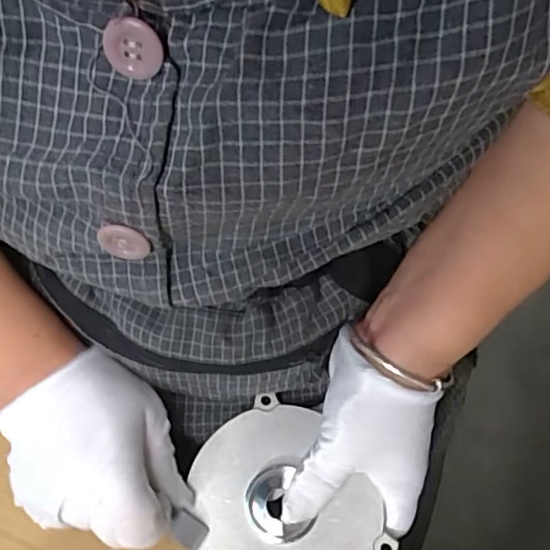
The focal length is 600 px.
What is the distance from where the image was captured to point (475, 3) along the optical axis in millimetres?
165

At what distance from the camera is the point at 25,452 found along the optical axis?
12.65 inches

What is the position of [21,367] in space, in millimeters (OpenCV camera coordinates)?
(-139, 51, 319)

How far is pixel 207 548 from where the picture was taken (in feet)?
1.09

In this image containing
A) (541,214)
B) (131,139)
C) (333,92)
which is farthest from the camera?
(541,214)

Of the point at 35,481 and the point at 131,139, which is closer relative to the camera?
the point at 131,139

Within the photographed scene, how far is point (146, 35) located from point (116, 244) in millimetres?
72

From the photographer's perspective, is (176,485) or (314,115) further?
(176,485)

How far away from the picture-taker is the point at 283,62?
175 millimetres

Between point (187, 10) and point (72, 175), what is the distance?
6.3 centimetres

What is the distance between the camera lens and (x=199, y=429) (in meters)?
0.37

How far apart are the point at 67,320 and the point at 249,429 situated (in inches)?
4.94

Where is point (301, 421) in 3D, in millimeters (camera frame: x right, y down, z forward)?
(16, 87, 355)

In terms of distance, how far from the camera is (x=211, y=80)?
7.25 inches

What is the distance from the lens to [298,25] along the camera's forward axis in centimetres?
17.3

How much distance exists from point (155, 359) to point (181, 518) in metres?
0.09

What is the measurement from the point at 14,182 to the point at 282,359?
0.17 meters

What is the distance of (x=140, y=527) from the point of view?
0.29 m

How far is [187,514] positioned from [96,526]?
52 millimetres

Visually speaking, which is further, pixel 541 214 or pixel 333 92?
pixel 541 214

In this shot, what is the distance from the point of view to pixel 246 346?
0.32 metres

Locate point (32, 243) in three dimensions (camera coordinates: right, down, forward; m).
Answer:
(-0.098, -0.013, 0.238)

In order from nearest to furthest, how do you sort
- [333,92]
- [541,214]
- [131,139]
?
[333,92] < [131,139] < [541,214]
